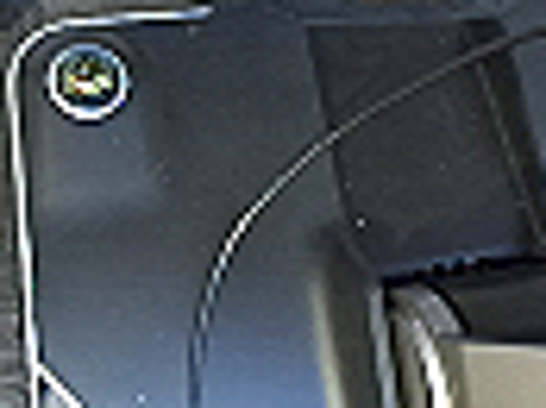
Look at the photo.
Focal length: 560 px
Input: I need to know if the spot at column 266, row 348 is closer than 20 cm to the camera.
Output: no
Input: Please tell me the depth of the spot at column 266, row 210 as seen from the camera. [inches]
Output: approx. 16.8 in
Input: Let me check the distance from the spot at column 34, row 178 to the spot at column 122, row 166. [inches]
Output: approx. 2.3 in
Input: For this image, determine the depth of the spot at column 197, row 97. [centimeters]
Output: approx. 43.8 cm
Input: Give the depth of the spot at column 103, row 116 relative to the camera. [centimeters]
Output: approx. 41.4 cm
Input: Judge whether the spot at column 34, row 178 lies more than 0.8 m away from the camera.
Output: no
